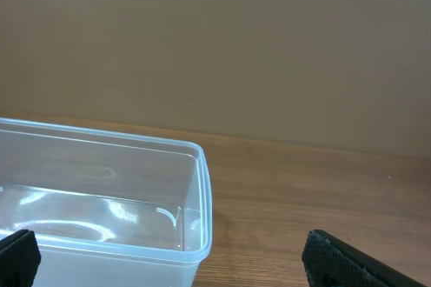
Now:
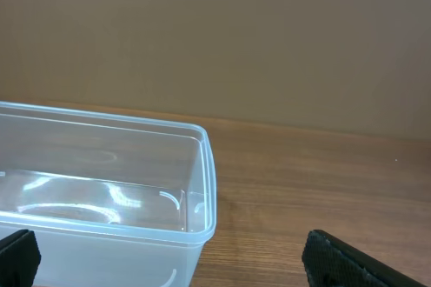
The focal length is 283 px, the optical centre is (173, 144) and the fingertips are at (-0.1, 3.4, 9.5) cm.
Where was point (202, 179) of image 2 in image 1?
[198, 195]
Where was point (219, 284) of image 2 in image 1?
out of view
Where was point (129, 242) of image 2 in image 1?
[124, 260]
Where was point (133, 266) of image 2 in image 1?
[129, 284]
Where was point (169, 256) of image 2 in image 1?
[165, 275]
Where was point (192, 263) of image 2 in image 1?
[188, 281]
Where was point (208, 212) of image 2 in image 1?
[203, 230]
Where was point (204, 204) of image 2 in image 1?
[200, 221]
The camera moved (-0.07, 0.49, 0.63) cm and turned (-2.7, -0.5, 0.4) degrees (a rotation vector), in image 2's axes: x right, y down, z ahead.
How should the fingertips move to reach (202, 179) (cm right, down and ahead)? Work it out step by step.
In image 1: (198, 195)
Lens distortion: small
Corrected for the turn = (198, 195) rotated by (2.7, 0.5, -0.4) degrees = (201, 181)
Shift in y = 181 − 179 = 2 px, too small to triangulate
Depth ≈ 27.8 cm
Right of the camera = (x − centre x) × depth / focal length = (202 − 173) × 27.8 / 283 = 2.8 cm
Down from the camera = (y − centre y) × depth / focal length = (179 − 144) × 27.8 / 283 = 3.4 cm
From the fingertips = (right, down, depth) − fingertips = (2.8, 3.4, 27.8) − (-0.1, 3.4, 9.5) = (2.9, 0.0, 18.3) cm
Is that point where the fingertips would close? no
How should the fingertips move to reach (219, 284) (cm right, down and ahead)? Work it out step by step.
In image 1: out of view, so can't triangulate
Depth ≈ 27.5 cm
Right of the camera = (x − centre x) × depth / focal length = (219 − 173) × 27.5 / 283 = 4.5 cm
Down from the camera = (y − centre y) × depth / focal length = (284 − 144) × 27.5 / 283 = 13.6 cm
From the fingertips = (right, down, depth) − fingertips = (4.5, 13.6, 27.5) − (-0.1, 3.4, 9.5) = (4.6, 10.2, 18.0) cm
Is that point where the fingertips would close? no
